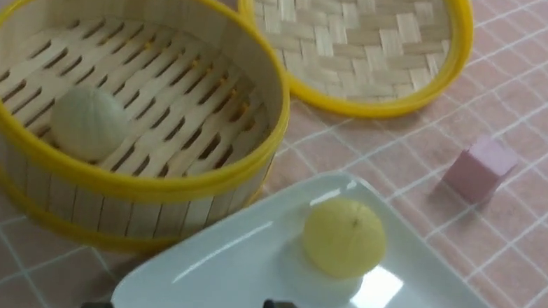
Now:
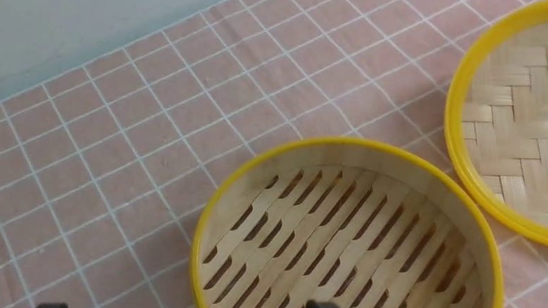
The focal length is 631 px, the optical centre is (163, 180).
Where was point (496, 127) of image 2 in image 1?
[281, 10]
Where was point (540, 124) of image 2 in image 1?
[316, 14]
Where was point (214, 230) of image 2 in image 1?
[6, 55]
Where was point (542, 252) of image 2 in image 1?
[318, 113]
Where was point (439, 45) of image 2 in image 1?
out of view
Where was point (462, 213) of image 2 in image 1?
[253, 48]
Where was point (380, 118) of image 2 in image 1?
hidden
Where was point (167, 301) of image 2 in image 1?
out of view
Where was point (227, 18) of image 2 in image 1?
out of view
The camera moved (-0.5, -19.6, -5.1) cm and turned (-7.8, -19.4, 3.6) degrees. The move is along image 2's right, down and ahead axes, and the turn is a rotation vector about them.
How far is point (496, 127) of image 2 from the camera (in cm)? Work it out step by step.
Same point in image 1: (281, 10)
Lens distortion: small
Corrected for the turn = (281, 10) rotated by (7.8, 19.4, -3.6) degrees = (524, -134)
Shift in y = -134 - 127 = -261 px
Pixels from centre = -134 - 180 = -314 px
Depth = (focal length × move down - pixels from centre × move ahead) / shift = (631 × (-19.6) - (-314) × (-5.1)) / (-261) = (-12367.6 - 1601.4) / (-261) = -13969 / (-261) = 53.5 cm
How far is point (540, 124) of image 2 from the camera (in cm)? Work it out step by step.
Same point in image 1: (316, 14)
Lens distortion: small
Corrected for the turn = (316, 14) rotated by (7.8, 19.4, -3.6) degrees = (573, -138)
Shift in y = -138 - 124 = -262 px
Pixels from centre = -138 - 180 = -318 px
Depth = (focal length × move down - pixels from centre × move ahead) / shift = (631 × (-19.6) - (-318) × (-5.1)) / (-262) = (-12367.6 - 1621.8) / (-262) = -13989.4 / (-262) = 53.4 cm
